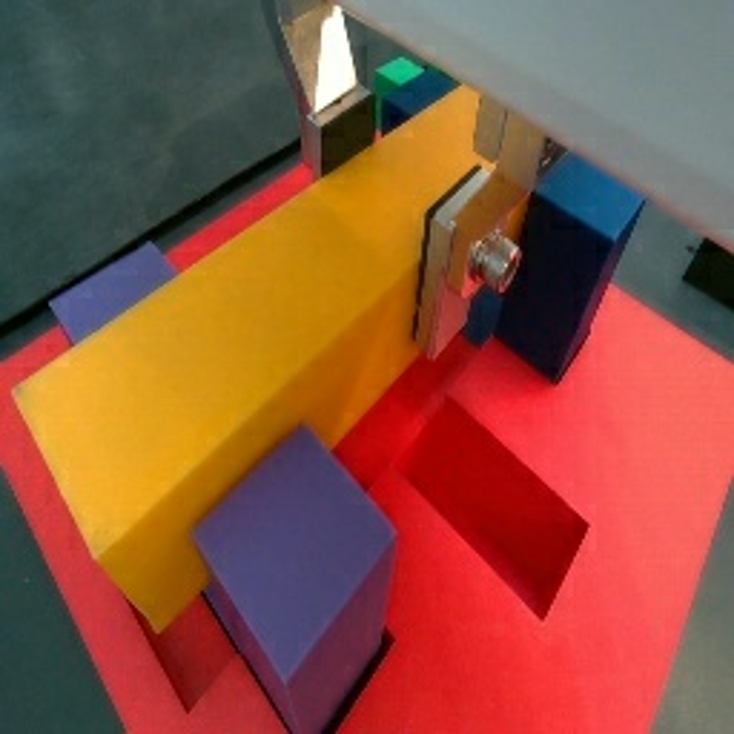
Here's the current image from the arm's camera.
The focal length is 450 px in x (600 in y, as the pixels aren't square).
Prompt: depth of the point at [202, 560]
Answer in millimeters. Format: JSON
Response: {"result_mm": 99}

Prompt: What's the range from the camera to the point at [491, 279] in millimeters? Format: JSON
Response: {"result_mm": 105}

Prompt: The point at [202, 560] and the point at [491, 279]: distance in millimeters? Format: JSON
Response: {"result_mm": 81}

